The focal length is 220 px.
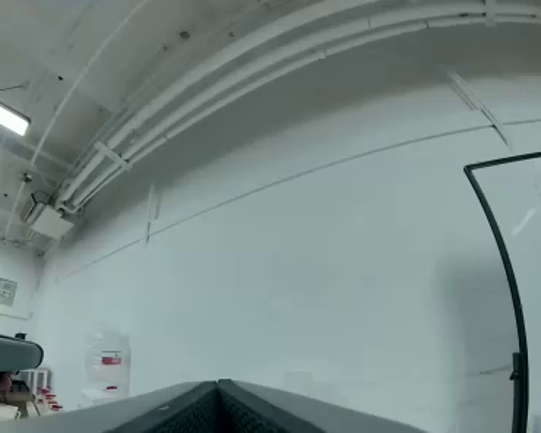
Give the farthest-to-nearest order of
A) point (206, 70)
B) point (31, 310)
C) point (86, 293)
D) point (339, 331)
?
point (31, 310) → point (86, 293) → point (206, 70) → point (339, 331)

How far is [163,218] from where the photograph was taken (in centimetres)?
182.1

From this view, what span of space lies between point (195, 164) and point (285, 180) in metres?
0.994

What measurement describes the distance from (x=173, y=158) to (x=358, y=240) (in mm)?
2010

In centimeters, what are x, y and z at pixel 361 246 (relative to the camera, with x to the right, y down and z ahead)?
(42.9, 12.7, 102.9)

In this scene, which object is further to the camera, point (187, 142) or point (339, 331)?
point (187, 142)

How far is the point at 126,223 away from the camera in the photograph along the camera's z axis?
2.125 meters

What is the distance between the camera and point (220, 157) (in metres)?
1.866

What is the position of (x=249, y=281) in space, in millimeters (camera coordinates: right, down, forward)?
(-109, 350, 1163)

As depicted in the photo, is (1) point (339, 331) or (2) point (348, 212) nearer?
(1) point (339, 331)

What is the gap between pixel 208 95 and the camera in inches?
58.80

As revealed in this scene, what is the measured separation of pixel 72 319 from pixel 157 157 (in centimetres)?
233.5

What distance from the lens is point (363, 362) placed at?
76.6 cm

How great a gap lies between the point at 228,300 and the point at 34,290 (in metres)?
5.789

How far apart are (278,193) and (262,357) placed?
0.934 m

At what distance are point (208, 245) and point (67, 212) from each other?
9.392ft

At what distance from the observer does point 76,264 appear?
2.402m

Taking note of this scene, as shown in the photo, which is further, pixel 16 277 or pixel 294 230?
pixel 16 277

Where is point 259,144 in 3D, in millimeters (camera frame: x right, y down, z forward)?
(-73, -555, 1725)

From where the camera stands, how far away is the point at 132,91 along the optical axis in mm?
2239

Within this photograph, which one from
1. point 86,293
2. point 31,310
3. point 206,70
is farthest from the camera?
point 31,310

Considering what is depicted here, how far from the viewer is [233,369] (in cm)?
92.8

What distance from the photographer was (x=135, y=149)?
1.765m
